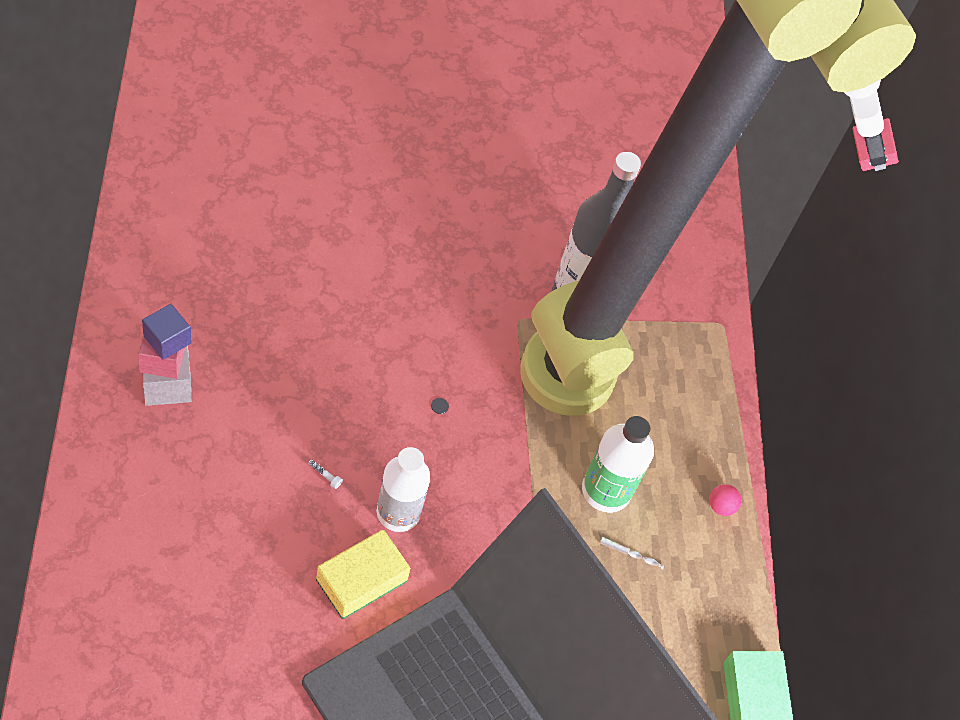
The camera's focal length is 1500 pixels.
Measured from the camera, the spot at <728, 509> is 1.87 m away.
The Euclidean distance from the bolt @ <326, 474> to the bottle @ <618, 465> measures 0.36 m.
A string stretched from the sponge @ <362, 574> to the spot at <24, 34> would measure 2.06 m.
